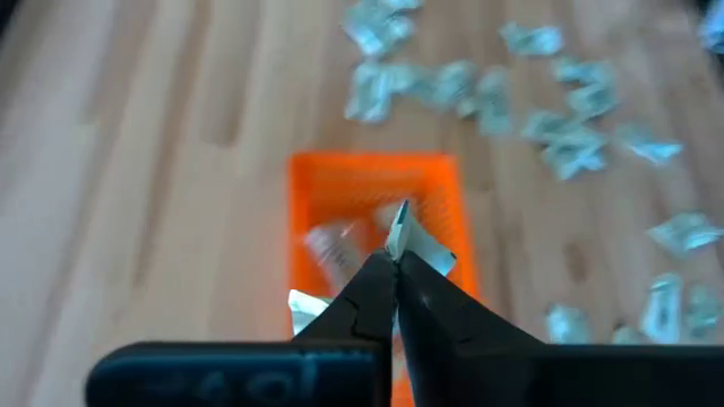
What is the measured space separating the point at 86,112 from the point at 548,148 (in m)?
0.39

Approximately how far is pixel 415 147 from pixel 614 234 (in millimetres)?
198

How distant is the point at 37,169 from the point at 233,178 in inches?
5.01

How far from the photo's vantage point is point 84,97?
0.890ft

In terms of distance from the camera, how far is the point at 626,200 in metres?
0.35

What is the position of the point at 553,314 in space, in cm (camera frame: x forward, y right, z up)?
(28.7, 14.9, -8.5)

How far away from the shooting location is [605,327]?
0.964 ft

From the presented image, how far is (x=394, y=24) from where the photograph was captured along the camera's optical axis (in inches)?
14.32

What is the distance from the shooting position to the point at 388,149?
0.31m

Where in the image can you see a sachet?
(410,235)

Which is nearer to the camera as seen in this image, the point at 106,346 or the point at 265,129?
the point at 106,346

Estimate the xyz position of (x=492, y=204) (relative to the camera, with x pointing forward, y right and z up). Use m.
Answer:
(0.314, 0.110, 0.003)

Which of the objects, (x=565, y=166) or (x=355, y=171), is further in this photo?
(x=565, y=166)

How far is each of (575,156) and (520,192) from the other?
0.07 m

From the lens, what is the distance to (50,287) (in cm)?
22.4

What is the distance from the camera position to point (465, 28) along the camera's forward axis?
0.38 metres

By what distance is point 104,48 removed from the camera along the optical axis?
0.29 meters

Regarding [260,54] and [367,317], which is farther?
[260,54]
